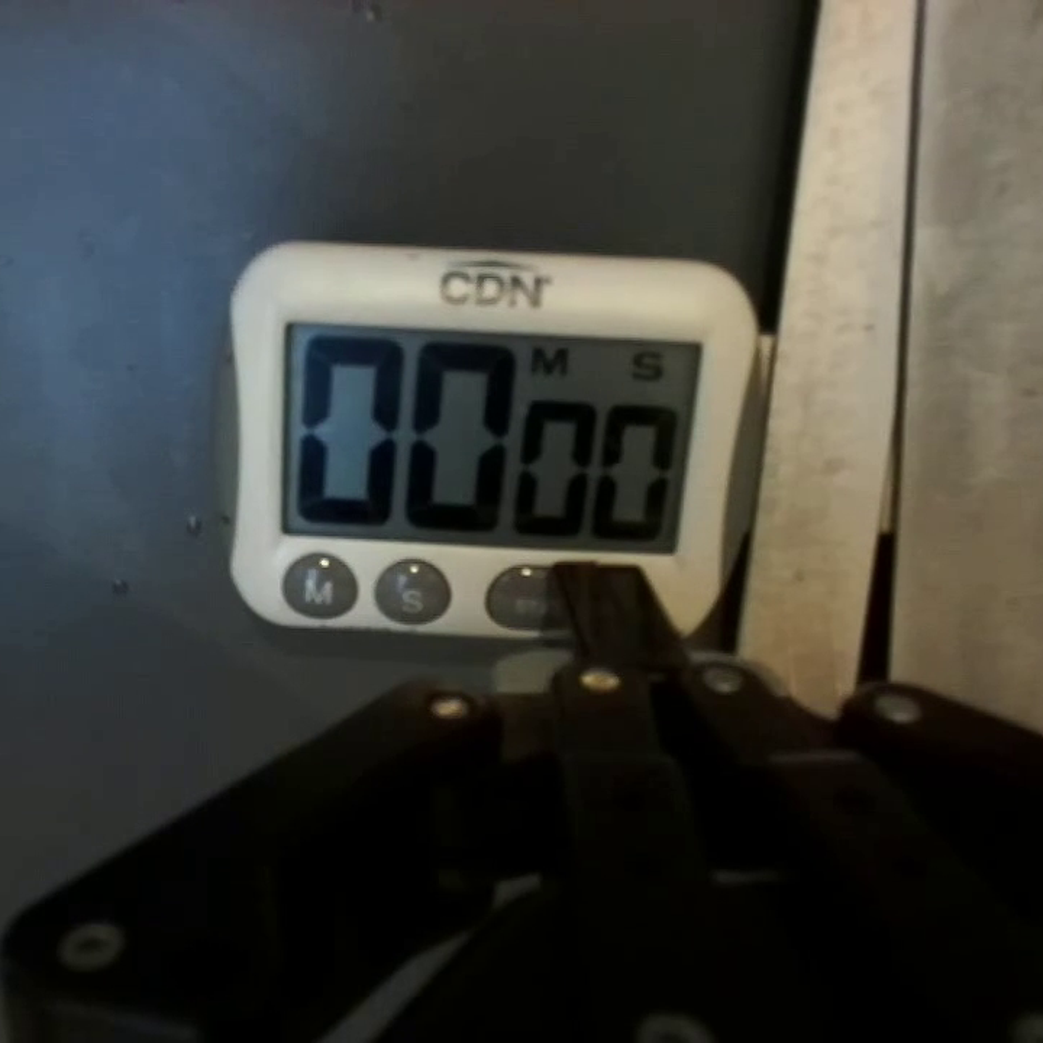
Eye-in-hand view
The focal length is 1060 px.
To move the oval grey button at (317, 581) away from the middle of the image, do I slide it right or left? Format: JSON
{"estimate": "left"}

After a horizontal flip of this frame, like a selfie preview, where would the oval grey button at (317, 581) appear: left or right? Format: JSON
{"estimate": "right"}

